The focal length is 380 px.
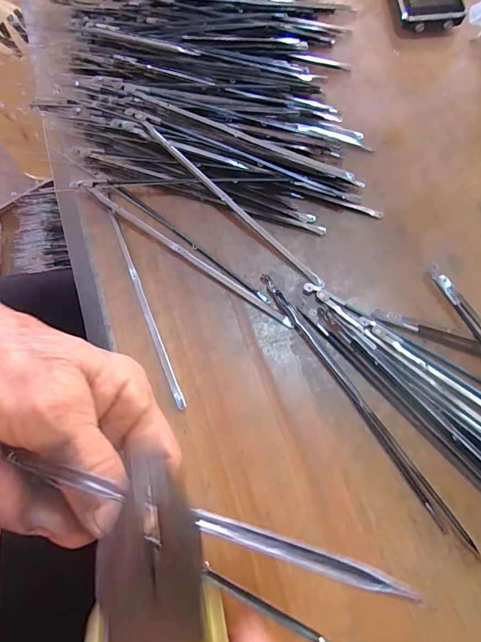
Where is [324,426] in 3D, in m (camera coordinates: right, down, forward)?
(0.049, 0.059, 0.234)

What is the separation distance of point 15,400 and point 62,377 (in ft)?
0.059

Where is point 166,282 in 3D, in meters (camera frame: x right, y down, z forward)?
(-0.051, -0.029, 0.265)

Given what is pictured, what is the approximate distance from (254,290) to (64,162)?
0.185 m

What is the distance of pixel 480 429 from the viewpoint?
0.733ft

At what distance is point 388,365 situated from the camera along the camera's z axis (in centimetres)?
23.3

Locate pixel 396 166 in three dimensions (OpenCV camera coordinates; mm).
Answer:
(116, -116, 272)

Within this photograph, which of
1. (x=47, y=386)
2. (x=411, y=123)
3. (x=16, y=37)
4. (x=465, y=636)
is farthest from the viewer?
(x=16, y=37)

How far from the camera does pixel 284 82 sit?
27.7 centimetres

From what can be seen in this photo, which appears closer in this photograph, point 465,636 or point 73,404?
point 73,404

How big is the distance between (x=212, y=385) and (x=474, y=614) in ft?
0.559

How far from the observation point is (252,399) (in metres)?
0.241

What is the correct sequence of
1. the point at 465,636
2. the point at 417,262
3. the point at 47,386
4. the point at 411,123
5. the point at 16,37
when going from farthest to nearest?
the point at 16,37 → the point at 411,123 → the point at 417,262 → the point at 465,636 → the point at 47,386

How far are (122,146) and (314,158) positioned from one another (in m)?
0.147

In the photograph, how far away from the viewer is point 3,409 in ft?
0.507

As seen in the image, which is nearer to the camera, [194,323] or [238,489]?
[238,489]

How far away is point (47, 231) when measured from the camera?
34.30 inches

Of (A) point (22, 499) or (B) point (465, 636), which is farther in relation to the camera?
(B) point (465, 636)

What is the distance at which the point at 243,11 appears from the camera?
29.8cm

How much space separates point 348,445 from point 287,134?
8.35 inches

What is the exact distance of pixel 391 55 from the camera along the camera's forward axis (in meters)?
0.298

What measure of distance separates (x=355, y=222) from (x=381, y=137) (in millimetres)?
79

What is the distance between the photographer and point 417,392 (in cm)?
22.8
